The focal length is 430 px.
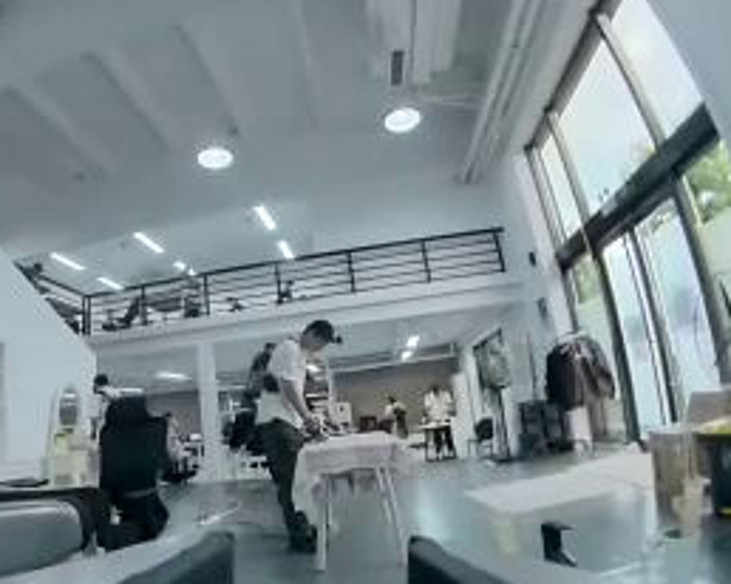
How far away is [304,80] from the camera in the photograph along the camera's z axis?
623.0 centimetres

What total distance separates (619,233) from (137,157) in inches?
294.51

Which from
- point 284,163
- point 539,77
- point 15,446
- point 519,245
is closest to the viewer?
point 15,446

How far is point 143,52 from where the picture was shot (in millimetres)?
5082

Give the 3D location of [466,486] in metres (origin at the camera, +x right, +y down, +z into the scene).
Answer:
(1.110, 2.038, 4.258)

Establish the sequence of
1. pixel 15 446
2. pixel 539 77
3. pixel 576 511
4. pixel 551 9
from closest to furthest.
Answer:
pixel 576 511
pixel 15 446
pixel 551 9
pixel 539 77

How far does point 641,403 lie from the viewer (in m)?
4.206

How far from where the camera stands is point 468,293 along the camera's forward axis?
680.8 cm

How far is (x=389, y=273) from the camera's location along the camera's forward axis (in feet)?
23.233

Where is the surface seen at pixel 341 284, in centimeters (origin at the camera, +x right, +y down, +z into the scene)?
(-39.6, -12.3, 713.7)

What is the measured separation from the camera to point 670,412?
3.693 metres

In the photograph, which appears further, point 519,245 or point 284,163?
point 284,163

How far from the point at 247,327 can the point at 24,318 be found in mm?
3527

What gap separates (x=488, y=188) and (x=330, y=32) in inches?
145.44

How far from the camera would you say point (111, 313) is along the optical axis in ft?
23.458

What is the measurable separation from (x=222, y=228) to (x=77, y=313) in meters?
3.233

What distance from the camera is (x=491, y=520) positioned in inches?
111.75

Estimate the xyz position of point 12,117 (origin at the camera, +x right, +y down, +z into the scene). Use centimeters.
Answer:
(-531.5, -287.2, 513.9)

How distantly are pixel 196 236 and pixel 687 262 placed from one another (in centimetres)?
793.1

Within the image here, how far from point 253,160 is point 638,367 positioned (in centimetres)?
662.2

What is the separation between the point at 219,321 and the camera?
6.767 metres

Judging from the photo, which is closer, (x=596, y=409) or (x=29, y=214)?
(x=596, y=409)

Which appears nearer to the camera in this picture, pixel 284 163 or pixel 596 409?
pixel 596 409
